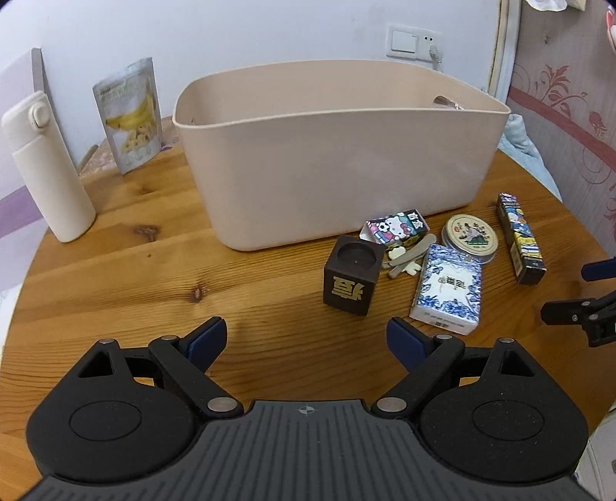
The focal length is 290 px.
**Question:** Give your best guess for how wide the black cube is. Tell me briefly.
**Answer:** Looks like 3.2 centimetres.

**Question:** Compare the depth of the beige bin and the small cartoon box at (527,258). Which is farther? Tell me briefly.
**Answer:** The small cartoon box, by depth.

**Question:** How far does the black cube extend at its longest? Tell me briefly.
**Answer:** 4.9 centimetres.

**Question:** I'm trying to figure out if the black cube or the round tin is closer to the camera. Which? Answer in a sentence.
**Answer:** The black cube is the nearer one.

